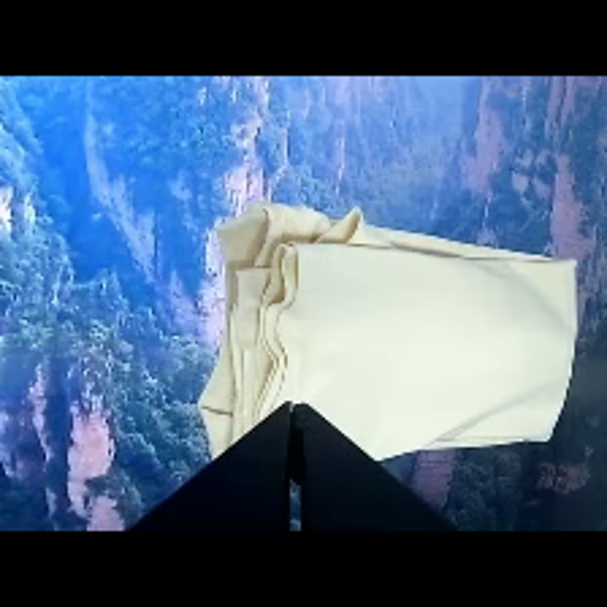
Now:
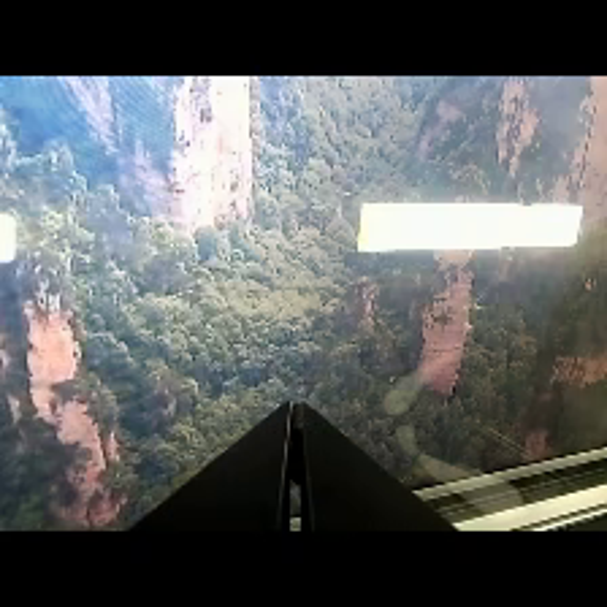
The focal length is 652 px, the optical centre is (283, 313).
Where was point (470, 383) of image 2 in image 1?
[461, 495]
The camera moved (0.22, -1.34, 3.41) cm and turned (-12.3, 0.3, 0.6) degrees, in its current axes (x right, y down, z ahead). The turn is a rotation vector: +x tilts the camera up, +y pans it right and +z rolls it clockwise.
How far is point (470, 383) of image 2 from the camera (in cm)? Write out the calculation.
In image 1: (461, 495)
Lens distortion: small
Corrected for the turn = (461, 495) rotated by (12.3, -0.3, -0.6) degrees = (452, 349)
Parallax in y = 349 - 383 = -34 px
Pixels from centre = 349 - 313 = 36 px
Depth = (focal length * move down - pixels from centre * move ahead) / parallax = (652 * (-1.34) - 36 * 3.41) / (-34) = (-873.68 - 122.76) / (-34) = -996.44 / (-34) = 29.3 cm
